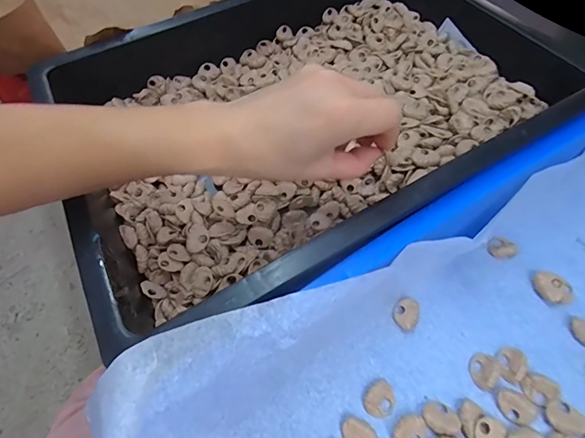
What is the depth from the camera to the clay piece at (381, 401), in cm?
26.8
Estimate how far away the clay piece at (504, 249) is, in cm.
32.2
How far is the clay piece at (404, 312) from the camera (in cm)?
29.8
